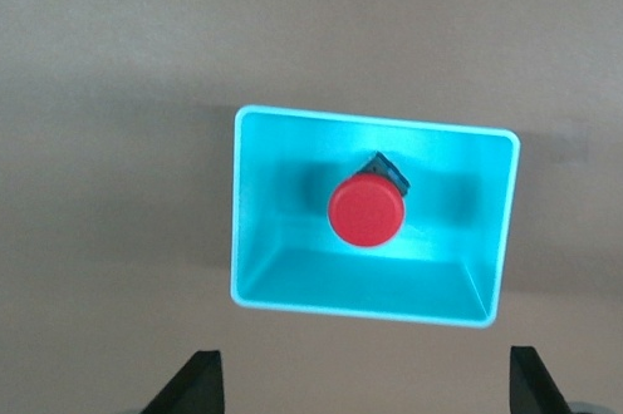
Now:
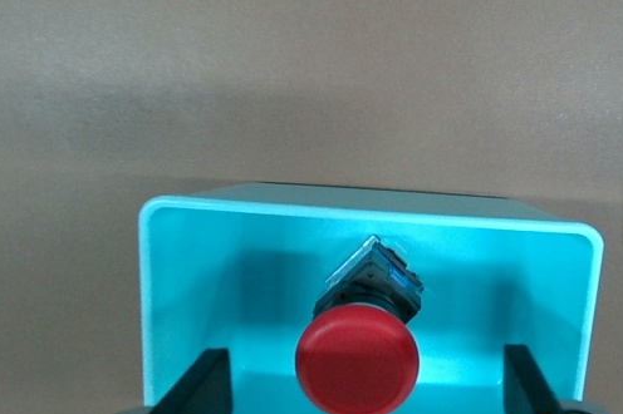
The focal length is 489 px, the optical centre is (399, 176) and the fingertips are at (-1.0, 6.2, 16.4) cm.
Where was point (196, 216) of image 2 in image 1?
[262, 126]
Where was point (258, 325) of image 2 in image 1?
[292, 214]
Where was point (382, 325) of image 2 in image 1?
[383, 187]
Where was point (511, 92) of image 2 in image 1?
[475, 53]
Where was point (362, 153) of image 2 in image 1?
[371, 94]
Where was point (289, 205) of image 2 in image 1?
[327, 112]
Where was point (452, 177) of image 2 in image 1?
[432, 112]
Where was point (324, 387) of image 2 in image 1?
[345, 223]
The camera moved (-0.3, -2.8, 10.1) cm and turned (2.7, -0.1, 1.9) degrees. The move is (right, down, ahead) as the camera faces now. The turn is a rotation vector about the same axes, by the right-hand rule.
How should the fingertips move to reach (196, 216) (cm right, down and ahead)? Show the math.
In image 1: (262, 126)
Lens distortion: small
Corrected for the turn = (262, 126) rotated by (-2.7, 0.1, -1.9) degrees = (262, 154)
Parallax in x = 262 - 196 = 66 px
Pixels from centre = 262 - 399 = -137 px
Depth = (focal length × move right - pixels from centre × move ahead) / parallax = (489 × (-0.3) - (-137) × 10.1) / 66 = (-146.7 - (-1383.7)) / 66 = 1237 / 66 = 18.7 cm
Right of the camera = (x - centre x) × depth / focal length = (196 - 399) × 18.7 / 489 = -7.8 cm
Down from the camera = (y - centre y) × depth / focal length = (216 - 176) × 18.7 / 489 = 1.5 cm
From the fingertips = (right, down, depth) - fingertips = (-7.8, 1.5, 18.7) - (-1.0, 6.2, 16.4) = (-6.8, -4.7, 2.3) cm
Would the fingertips close on that exact spot? no
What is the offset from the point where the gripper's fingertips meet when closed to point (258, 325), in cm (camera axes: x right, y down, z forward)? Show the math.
In image 1: (292, 214)
Lens distortion: small
Corrected for the turn = (292, 214) rotated by (-2.7, 0.1, -1.9) degrees = (294, 241)
Parallax in y = 241 - 325 = -84 px
Pixels from centre = 241 - 176 = 65 px
Depth = (focal length × move down - pixels from centre × move ahead) / parallax = (489 × (-2.8) - 65 × 10.1) / (-84) = (-1369.2 - 656.5) / (-84) = -2025.7 / (-84) = 24.1 cm
Right of the camera ≈ -7.1 cm
Down from the camera ≈ 7.5 cm
From the fingertips = (right, down, depth) - fingertips = (-7.1, 7.5, 24.1) - (-1.0, 6.2, 16.4) = (-6.1, 1.3, 7.7) cm
Would the fingertips close on that exact spot? no
